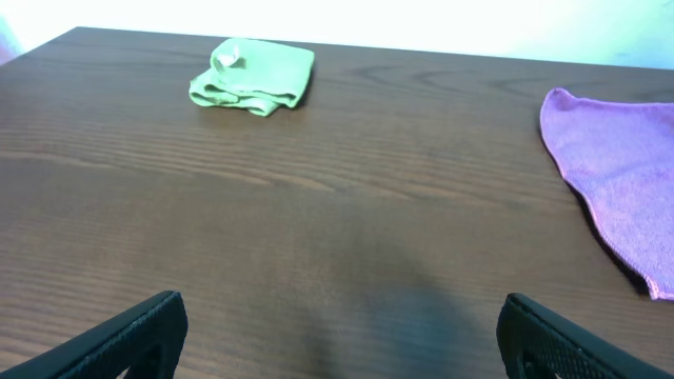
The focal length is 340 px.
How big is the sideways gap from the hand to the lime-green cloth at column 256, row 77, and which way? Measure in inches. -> 4.1 to the left
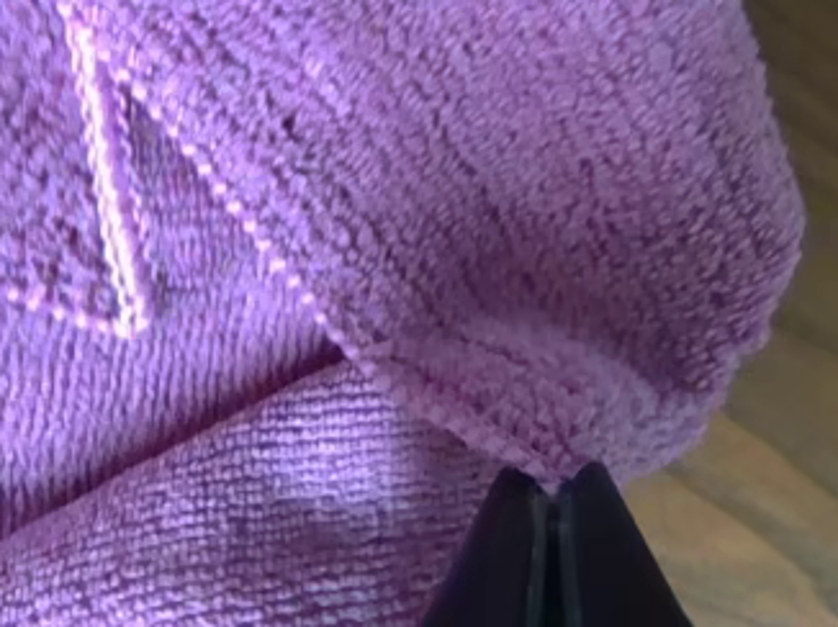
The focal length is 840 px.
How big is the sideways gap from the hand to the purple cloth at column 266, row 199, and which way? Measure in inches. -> 1.5 to the left
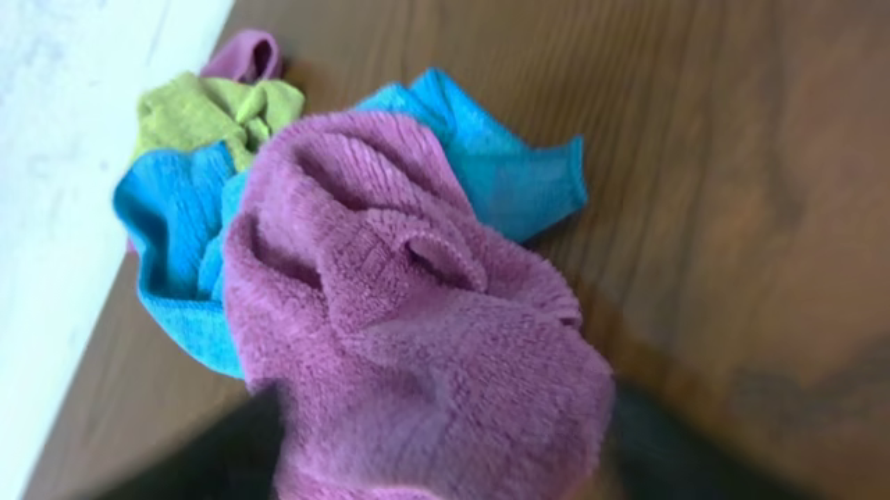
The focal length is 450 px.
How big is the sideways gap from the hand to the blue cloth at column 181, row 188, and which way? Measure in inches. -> 6.0 to the left
